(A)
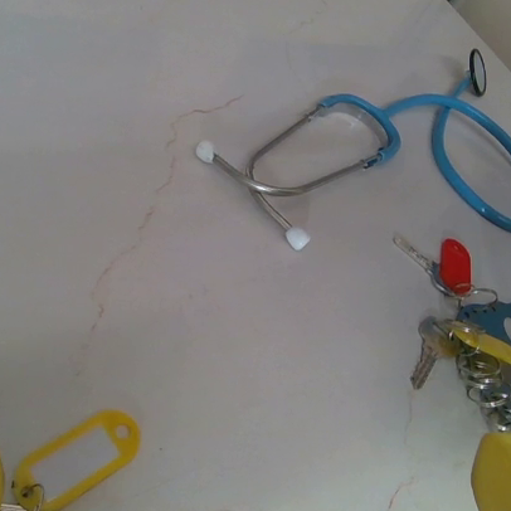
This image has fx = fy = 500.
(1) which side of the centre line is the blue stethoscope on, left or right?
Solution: right
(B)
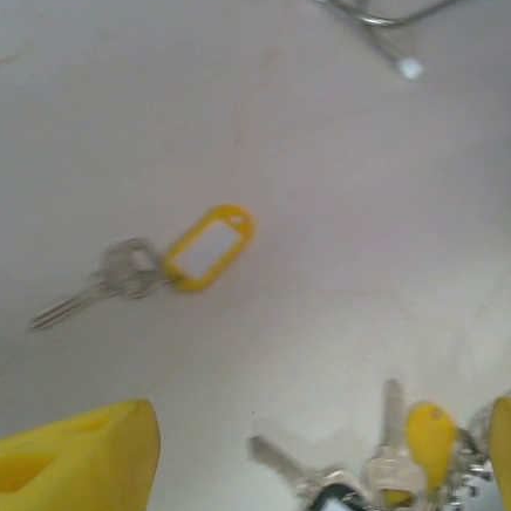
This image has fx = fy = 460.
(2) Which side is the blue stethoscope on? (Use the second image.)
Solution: right
